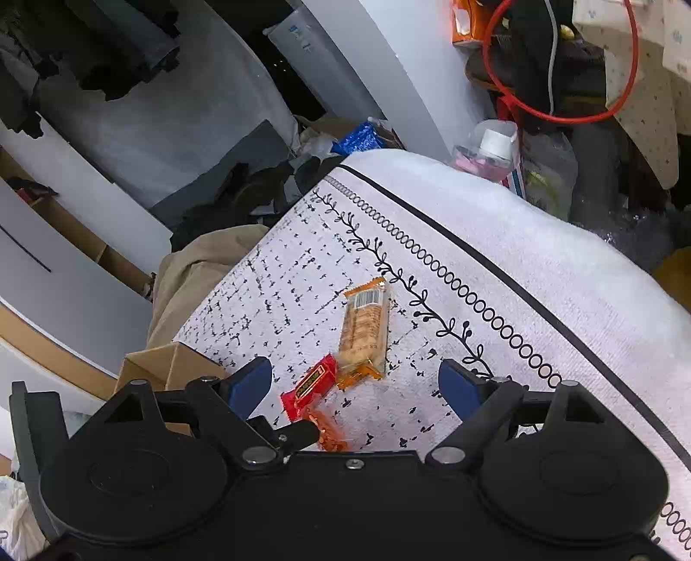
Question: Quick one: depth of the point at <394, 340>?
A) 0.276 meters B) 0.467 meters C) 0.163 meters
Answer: A) 0.276 meters

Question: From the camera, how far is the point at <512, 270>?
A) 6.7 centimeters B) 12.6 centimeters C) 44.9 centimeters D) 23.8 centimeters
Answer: D) 23.8 centimeters

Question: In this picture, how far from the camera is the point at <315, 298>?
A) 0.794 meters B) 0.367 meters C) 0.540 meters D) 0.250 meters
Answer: B) 0.367 meters

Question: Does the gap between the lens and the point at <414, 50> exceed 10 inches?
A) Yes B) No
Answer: A) Yes

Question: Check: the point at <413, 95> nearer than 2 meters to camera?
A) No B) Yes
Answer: B) Yes

